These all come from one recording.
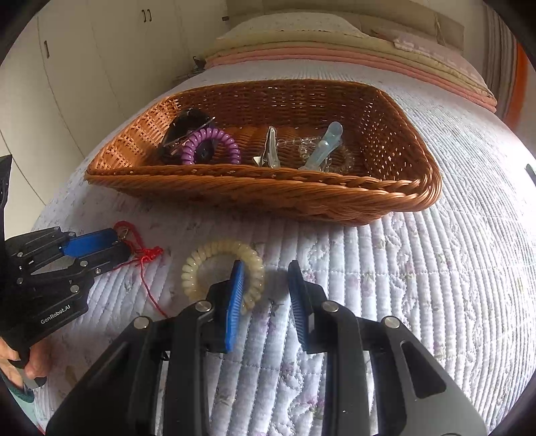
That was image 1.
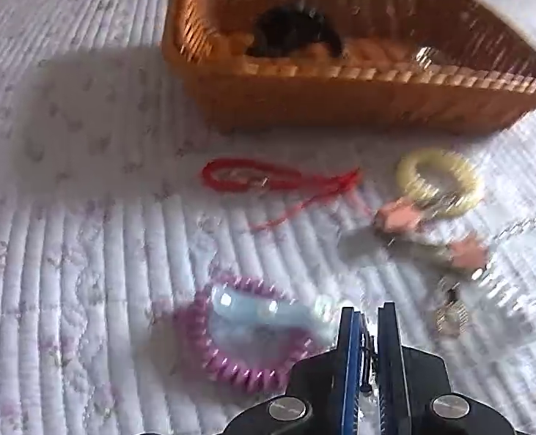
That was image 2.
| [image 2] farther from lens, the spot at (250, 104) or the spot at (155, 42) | The spot at (155, 42) |
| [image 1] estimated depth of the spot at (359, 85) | 179 millimetres |
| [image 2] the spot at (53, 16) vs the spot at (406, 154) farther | The spot at (53, 16) |
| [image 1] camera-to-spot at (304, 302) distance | 83 millimetres |
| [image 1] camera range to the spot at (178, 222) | 165 millimetres |
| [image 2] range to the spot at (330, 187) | 256 millimetres |
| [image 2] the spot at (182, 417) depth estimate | 164 millimetres |
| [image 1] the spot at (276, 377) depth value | 88 millimetres |
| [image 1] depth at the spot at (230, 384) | 87 millimetres |
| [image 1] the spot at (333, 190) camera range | 87 millimetres |
